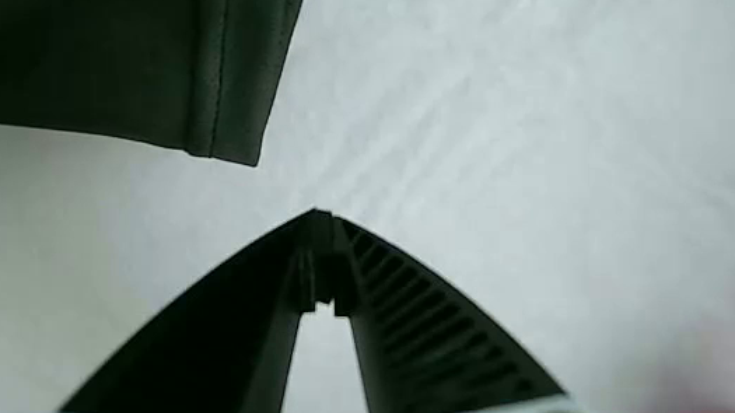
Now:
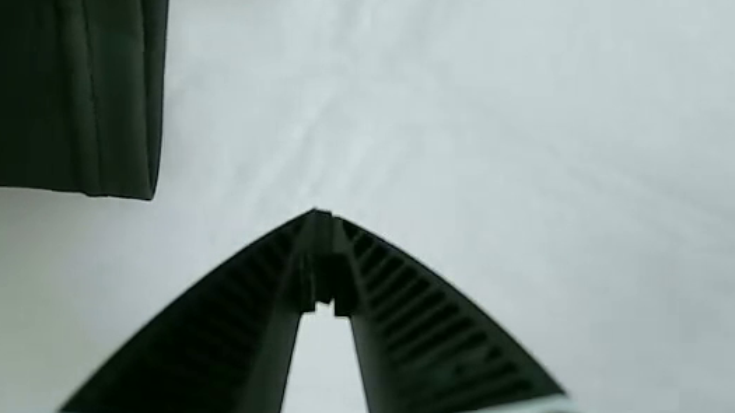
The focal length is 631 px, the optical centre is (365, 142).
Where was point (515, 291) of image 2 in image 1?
[599, 295]
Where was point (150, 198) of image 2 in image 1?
[255, 164]
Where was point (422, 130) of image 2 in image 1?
[549, 125]
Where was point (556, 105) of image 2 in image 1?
[693, 115]
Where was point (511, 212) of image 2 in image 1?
[617, 217]
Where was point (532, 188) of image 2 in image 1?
[645, 196]
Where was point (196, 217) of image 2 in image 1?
[291, 187]
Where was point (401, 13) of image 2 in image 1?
out of view
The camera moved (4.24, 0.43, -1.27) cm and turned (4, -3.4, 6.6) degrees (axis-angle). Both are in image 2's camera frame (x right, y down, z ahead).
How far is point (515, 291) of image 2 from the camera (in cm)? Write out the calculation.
In image 1: (599, 295)
Lens distortion: small
Without the rotation = (599, 295) rotated by (-4, 3.4, -6.6) degrees = (667, 315)
Parallax in x = 667 − 515 = 152 px
Pixels from centre = 667 − 365 = 302 px
Depth = (focal length × move right − pixels from centre × move ahead) / parallax = (631 × 4.24 − 302 × (-1.27)) / 152 = (2675.44 − (-383.54)) / 152 = 3058.98 / 152 = 20.1 cm
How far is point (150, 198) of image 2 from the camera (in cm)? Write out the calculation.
In image 1: (255, 164)
Lens distortion: small
Without the rotation = (255, 164) rotated by (-4, 3.4, -6.6) degrees = (298, 218)
Parallax in x = 298 − 150 = 148 px
Pixels from centre = 298 − 365 = -67 px
Depth = (focal length × move right − pixels from centre × move ahead) / parallax = (631 × 4.24 − (-67) × (-1.27)) / 148 = (2675.44 − 85.09) / 148 = 2590.35 / 148 = 17.5 cm
